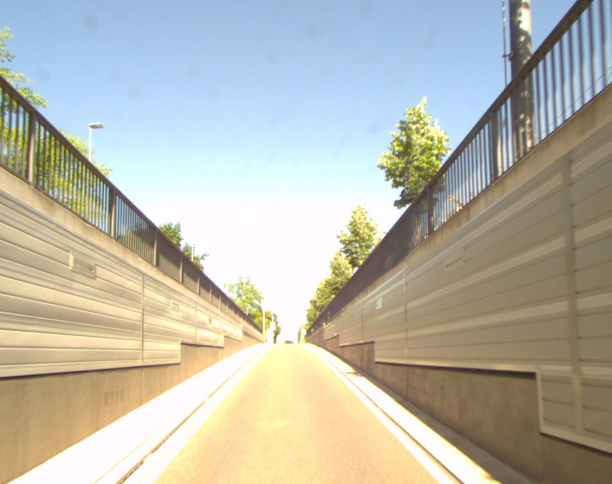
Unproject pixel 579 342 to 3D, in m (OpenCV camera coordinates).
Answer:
(1.97, 0.74, 3.33)

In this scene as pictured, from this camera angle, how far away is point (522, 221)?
4311 millimetres

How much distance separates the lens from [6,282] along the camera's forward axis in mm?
4370

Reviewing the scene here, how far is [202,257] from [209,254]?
103 cm

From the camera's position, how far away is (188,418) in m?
7.60

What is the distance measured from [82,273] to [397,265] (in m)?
6.45

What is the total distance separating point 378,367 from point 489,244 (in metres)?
6.38

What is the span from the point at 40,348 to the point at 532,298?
4.97 m

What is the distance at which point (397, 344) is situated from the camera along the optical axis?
8.98 meters

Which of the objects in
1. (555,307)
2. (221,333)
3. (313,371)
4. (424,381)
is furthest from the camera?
(221,333)

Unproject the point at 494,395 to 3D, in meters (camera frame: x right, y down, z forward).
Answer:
(1.94, 1.58, 4.63)

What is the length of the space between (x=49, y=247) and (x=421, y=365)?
5.51 meters

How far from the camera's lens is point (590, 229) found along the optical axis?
3343mm

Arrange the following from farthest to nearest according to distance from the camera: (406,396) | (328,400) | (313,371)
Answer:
(313,371) → (328,400) → (406,396)

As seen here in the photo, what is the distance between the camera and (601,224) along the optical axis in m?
3.23

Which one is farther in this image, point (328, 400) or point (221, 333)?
point (221, 333)

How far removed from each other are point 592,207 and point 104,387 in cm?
621

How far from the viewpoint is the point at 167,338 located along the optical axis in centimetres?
1001

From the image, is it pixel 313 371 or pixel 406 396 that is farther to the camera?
pixel 313 371

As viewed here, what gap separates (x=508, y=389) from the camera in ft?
14.3

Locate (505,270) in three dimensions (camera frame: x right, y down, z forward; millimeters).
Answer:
(1913, 303, 4535)

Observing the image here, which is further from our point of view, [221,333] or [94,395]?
[221,333]

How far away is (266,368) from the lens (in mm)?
15785
